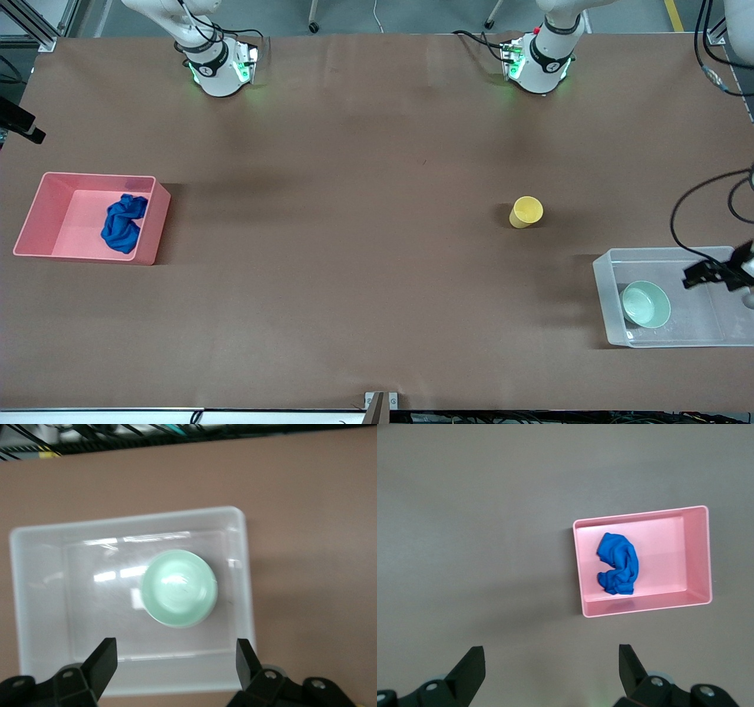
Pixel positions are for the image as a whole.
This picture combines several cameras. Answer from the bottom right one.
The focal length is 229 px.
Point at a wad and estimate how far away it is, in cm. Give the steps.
Location: (618, 564)
Edges: (618, 534), (618, 593)
Apparent size = 593 - 534 = 59 px
Real size ~ 16.1 cm
Distance from the camera = focal length * real size / apparent size = 229 * 16.1 / 59 = 62.5 cm
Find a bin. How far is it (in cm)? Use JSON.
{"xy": [697, 559], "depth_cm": 59.0}
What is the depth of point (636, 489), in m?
0.618
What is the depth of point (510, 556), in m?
0.647
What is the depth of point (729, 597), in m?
0.653
